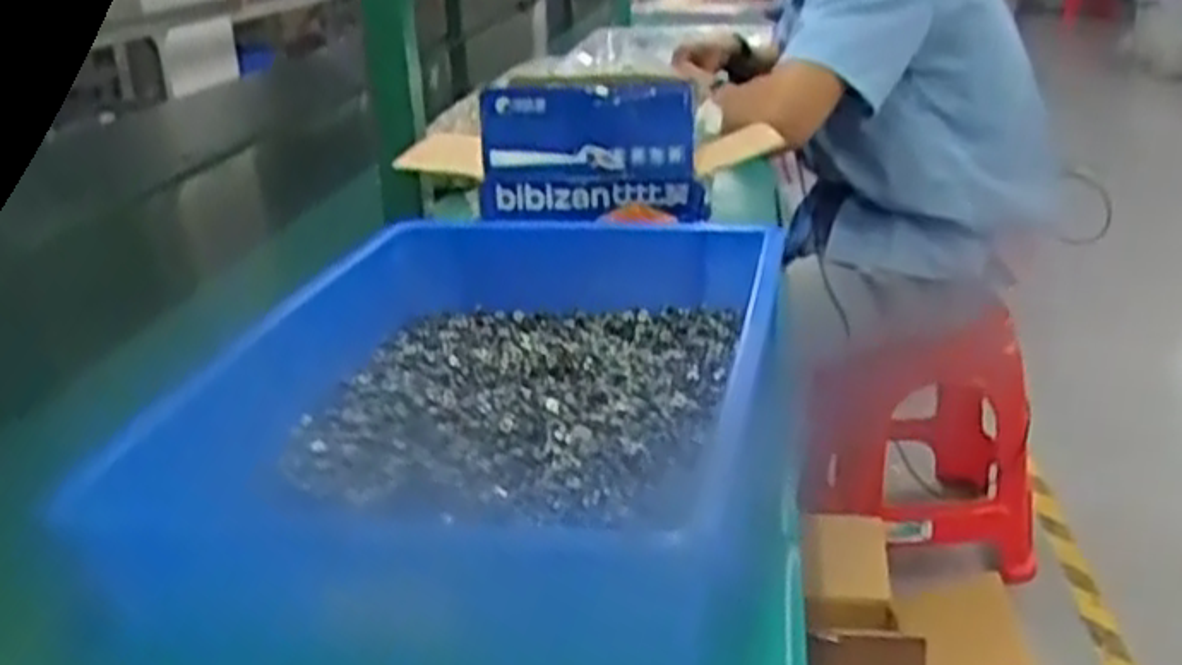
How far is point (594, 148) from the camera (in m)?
0.829
